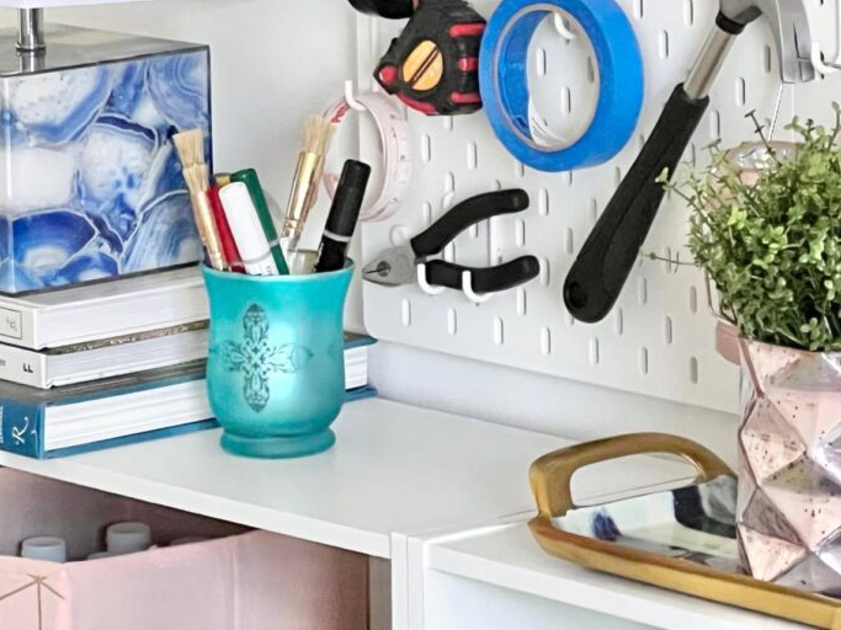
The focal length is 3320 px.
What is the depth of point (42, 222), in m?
1.98
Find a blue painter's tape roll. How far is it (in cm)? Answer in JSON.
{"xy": [517, 85], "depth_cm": 192.7}
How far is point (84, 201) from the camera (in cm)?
199.4
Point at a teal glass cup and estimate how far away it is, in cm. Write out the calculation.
Position in the image: (277, 361)
Edge pixels: (275, 459), (277, 277)
Size in the image = sqrt((277 - 275)^2 + (459 - 277)^2) = 182 px
Physical size: about 10.4 cm
Depth = focal length * physical size / size in the image = 3320 * 10.4 / 182 = 189.7 cm
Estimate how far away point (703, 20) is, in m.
1.84
